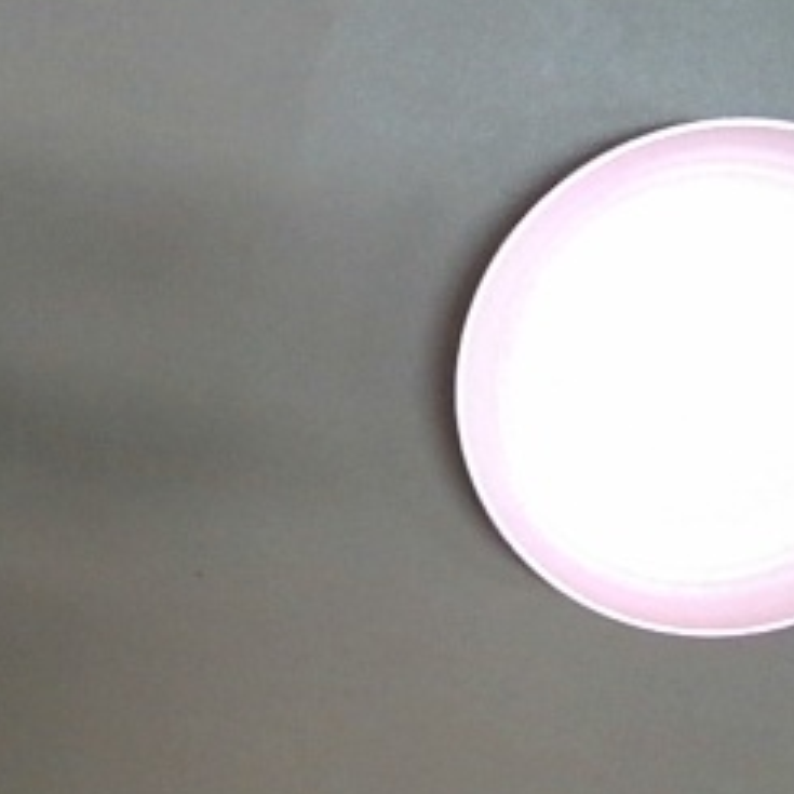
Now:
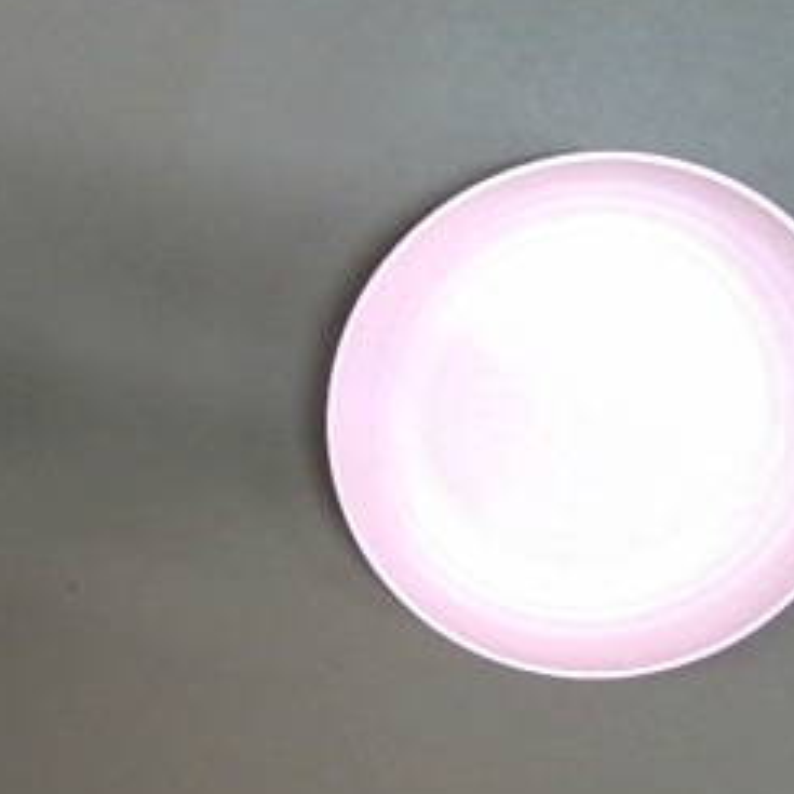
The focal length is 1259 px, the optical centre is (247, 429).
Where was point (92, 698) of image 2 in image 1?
[224, 683]
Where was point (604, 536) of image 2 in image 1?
[729, 496]
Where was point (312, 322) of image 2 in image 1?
[436, 300]
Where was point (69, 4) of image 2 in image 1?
[177, 0]
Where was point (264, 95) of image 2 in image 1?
[375, 80]
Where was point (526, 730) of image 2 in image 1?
[656, 690]
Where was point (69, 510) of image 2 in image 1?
[195, 500]
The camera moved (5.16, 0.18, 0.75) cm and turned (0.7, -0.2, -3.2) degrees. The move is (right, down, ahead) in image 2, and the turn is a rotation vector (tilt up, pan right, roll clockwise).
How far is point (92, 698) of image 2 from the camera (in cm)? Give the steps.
In image 1: (224, 683)
Lens distortion: small
With the camera's turn undone = (224, 683) rotated by (-0.7, 0.2, 3.2) degrees = (214, 697)
Disparity in x = 214 - 92 = 122 px
Pixels from centre = 214 - 247 = -33 px
Depth = (focal length * move right - pixels from centre * move ahead) / disparity = (1259 * 5.16 - (-33) * 0.75) / 122 = (6496.44 - (-24.75)) / 122 = 6521.19 / 122 = 53.5 cm
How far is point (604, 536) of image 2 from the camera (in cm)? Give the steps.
In image 1: (729, 496)
Lens distortion: small
With the camera's turn undone = (729, 496) rotated by (-0.7, 0.2, 3.2) degrees = (730, 539)
Disparity in x = 730 - 604 = 126 px
Pixels from centre = 730 - 247 = 483 px
Depth = (focal length * move right - pixels from centre * move ahead) / disparity = (1259 * 5.16 - 483 * 0.75) / 126 = (6496.44 - 362.25) / 126 = 6134.19 / 126 = 48.7 cm
